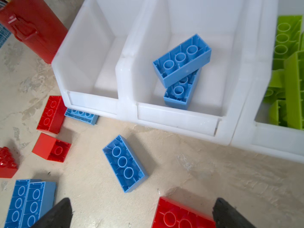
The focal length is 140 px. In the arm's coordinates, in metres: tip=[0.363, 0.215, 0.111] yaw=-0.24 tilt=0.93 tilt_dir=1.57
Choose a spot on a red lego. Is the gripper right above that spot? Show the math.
Red lego: at (184, 224)
Spot straight below the gripper: (161, 203)
Error right in the picture ≈ 0.022 m
Error up in the picture ≈ -0.017 m
Picture right, in the arm's axes = (cos(yaw), sin(yaw)) = (cos(-0.24), sin(-0.24)) = (0.971, -0.238)
Picture up, in the arm's axes = (-sin(yaw), cos(yaw)) = (0.238, 0.971)
Move = error right × picture right + error up × picture up = 0.022 × (0.971, -0.238) + (-0.017) × (0.238, 0.971) = (0.017, -0.022) m
Target = tip + move = (0.363, 0.215) + (0.017, -0.022) = (0.380, 0.193) m
Length of the move = √(0.017² + (-0.022)²) = 0.028 m
Lined up (within 0.02 m)? 0.028 ≥ 0.02, so no
